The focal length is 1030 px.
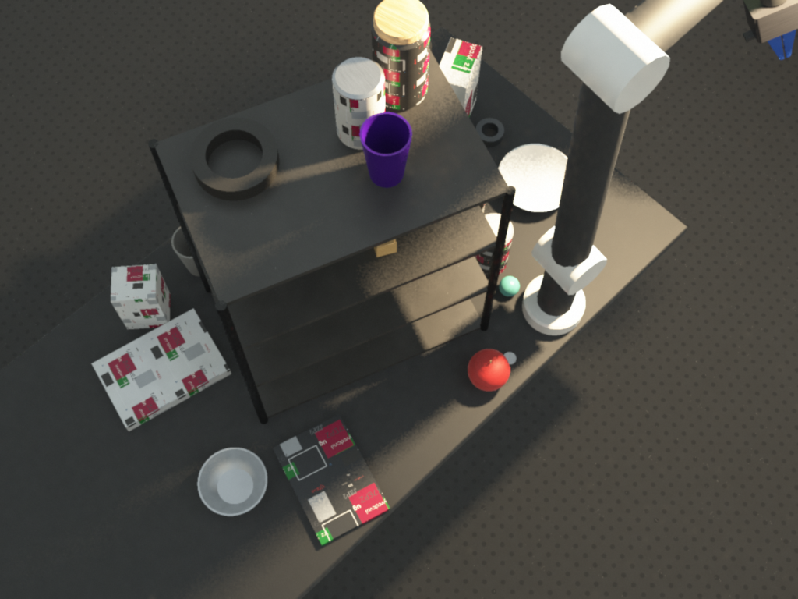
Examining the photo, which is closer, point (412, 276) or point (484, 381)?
point (412, 276)

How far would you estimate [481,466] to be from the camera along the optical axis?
8.210 ft

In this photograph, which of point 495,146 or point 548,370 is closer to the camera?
point 495,146

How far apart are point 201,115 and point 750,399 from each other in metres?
1.673

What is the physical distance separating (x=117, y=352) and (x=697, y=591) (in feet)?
4.760

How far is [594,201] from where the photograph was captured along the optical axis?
4.555 feet

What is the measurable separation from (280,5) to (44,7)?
2.324ft

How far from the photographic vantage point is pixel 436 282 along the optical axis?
164.7 centimetres

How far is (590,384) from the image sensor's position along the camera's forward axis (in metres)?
2.591

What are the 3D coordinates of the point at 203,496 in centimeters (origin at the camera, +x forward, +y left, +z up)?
(163.3, 31.0, -31.2)

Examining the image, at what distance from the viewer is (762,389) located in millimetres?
2586

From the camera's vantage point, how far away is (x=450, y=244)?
1.505 m

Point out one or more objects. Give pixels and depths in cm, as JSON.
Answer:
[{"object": "box", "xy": [140, 296], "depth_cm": 168.2}]

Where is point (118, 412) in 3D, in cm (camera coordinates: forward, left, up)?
(169.9, 46.2, -18.7)

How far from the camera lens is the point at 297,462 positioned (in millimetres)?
1676

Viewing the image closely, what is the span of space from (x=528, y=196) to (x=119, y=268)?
29.11 inches

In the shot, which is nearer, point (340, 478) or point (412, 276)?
point (412, 276)

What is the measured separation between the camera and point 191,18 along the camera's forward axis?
3074 mm
